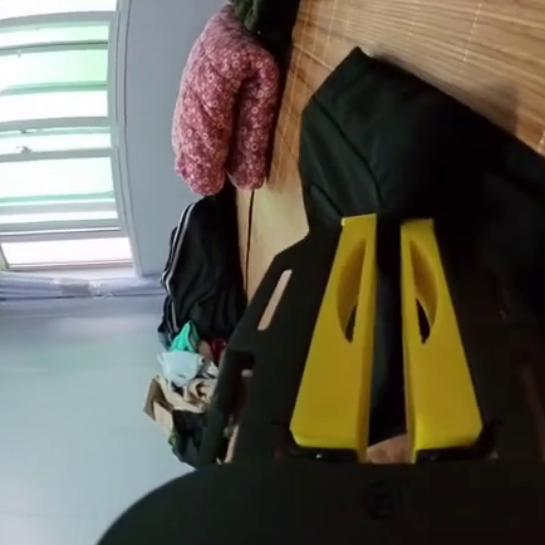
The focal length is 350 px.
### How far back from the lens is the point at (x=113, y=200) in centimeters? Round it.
That's 254 cm.

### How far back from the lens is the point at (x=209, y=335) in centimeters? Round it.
That's 108 cm.

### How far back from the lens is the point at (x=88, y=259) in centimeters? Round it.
That's 283 cm.

